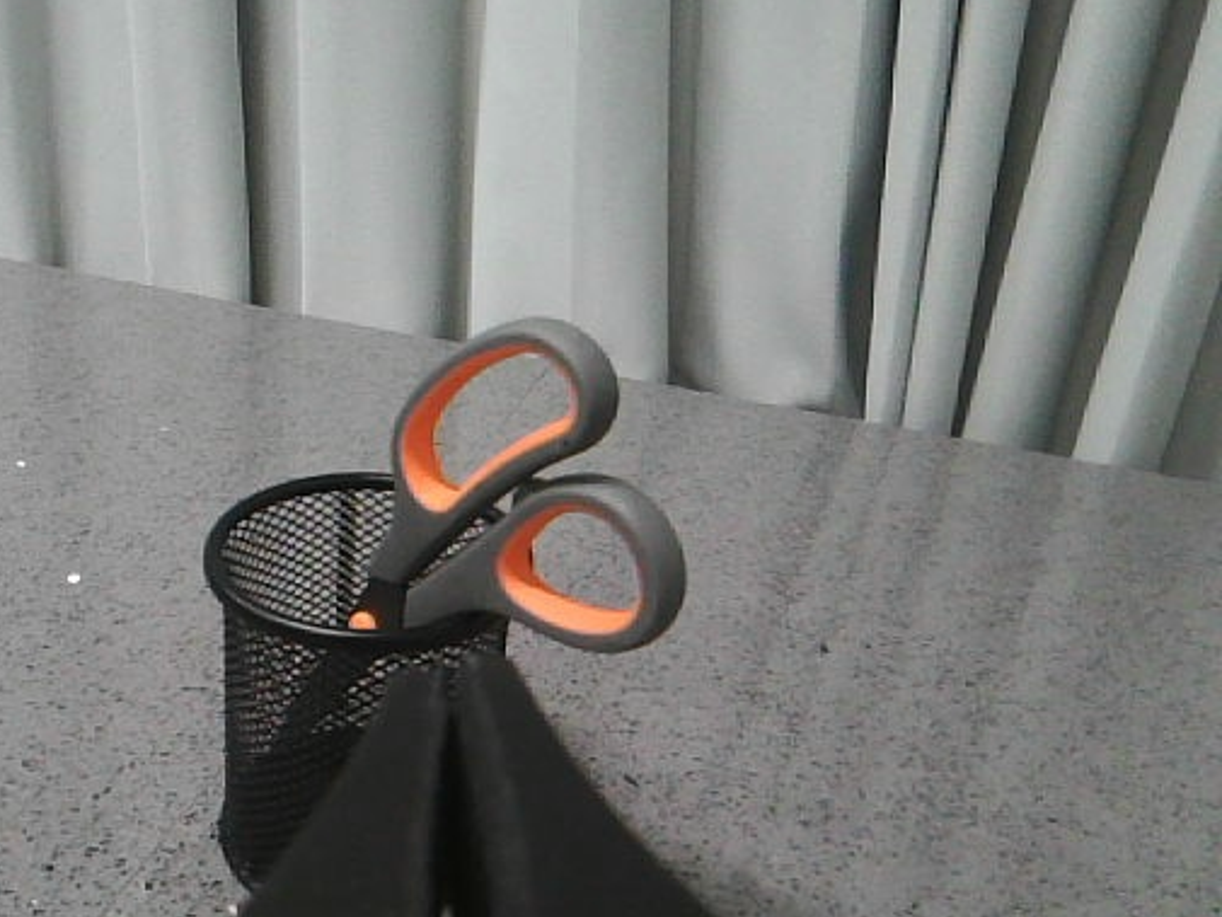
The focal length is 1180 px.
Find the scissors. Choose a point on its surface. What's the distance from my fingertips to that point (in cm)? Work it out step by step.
Where the fingertips would meet: pixel (463, 751), depth ≈ 11.7 cm
Scissors: pixel (487, 577), depth ≈ 27.1 cm
Ahead = object depth - fingertip depth = 27.1 - 11.7 = 15.4 cm
Right of the fingertips ≈ 0.6 cm
Down from the fingertips ≈ 0.2 cm
Distance = sqrt(ahead^2 + right^2 + down^2) = sqrt(15.4^2 + 0.6^2 + 0.2^2) = 15.4 cm
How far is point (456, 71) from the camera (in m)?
0.728
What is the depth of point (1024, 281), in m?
0.643
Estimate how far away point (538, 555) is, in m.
0.516
